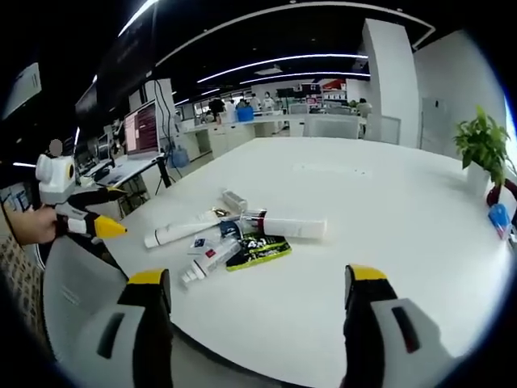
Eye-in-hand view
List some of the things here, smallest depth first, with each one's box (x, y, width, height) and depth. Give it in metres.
1. white tube: [181, 237, 60, 48], 0.248 m
2. black yellow packet: [220, 221, 72, 50], 0.298 m
3. white tube: [241, 210, 85, 28], 0.316 m
4. white tube: [145, 210, 75, 38], 0.326 m
5. computer monitor: [124, 101, 36, 57], 0.607 m
6. gray chair: [304, 115, 55, 24], 1.135 m
7. gray chair: [364, 114, 37, 31], 1.351 m
8. blue plastic object: [237, 107, 17, 15], 2.809 m
9. gray chair: [326, 107, 26, 9], 3.307 m
10. blue plastic object: [170, 146, 20, 22], 3.373 m
11. gray chair: [288, 103, 21, 11], 3.395 m
12. computer monitor: [301, 83, 20, 12], 4.254 m
13. computer monitor: [277, 87, 18, 11], 4.672 m

